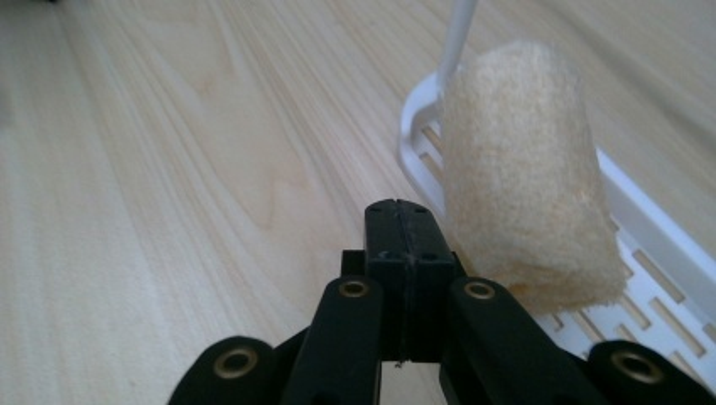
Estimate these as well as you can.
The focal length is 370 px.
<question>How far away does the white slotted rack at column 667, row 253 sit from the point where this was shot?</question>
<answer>0.135 metres</answer>
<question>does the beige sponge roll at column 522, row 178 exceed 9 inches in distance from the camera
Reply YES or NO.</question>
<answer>NO</answer>
